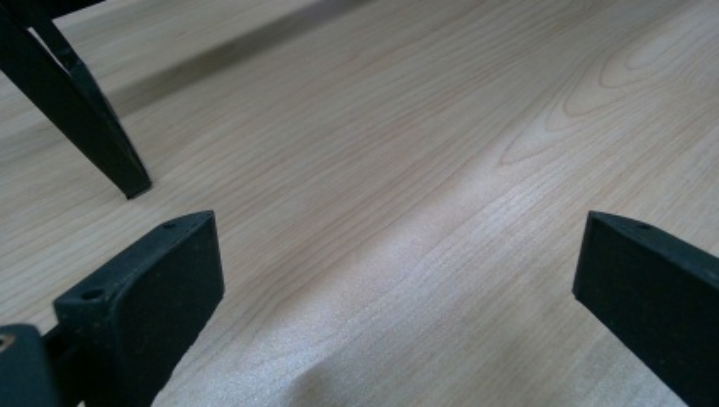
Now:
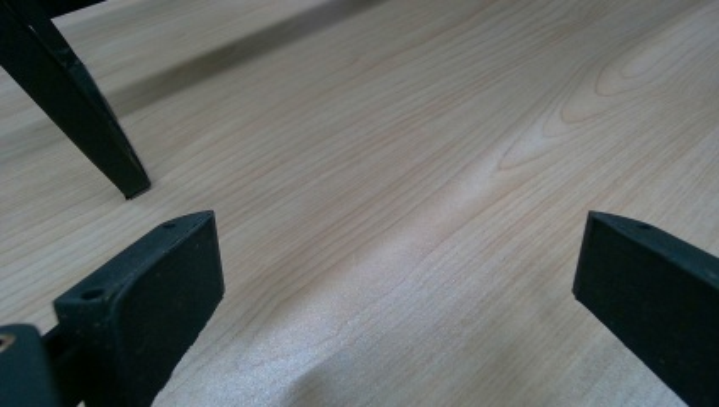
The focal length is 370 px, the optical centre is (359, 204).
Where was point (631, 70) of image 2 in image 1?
[637, 61]
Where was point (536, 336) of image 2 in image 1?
[539, 334]
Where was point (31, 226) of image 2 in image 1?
[34, 227]
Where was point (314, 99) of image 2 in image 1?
[314, 95]
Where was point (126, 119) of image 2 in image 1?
[127, 119]
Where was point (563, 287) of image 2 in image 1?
[566, 284]
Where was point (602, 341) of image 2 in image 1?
[606, 339]
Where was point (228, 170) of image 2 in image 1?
[228, 168]
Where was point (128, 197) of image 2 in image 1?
[129, 197]
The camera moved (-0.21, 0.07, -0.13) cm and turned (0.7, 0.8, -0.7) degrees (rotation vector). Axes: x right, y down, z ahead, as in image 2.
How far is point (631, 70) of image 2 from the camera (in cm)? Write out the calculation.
In image 1: (637, 61)
Lens distortion: small
Without the rotation = (637, 61) rotated by (-0.7, -0.8, 0.7) degrees = (629, 71)
Parallax in x = 629 - 631 = -2 px, too small to triangulate
Depth ≈ 19.3 cm
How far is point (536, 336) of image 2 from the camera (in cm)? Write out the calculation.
In image 1: (539, 334)
Lens distortion: small
Without the rotation = (539, 334) rotated by (-0.7, -0.8, 0.7) degrees = (532, 340)
Parallax in x = 532 - 536 = -4 px, too small to triangulate
Depth ≈ 11.2 cm
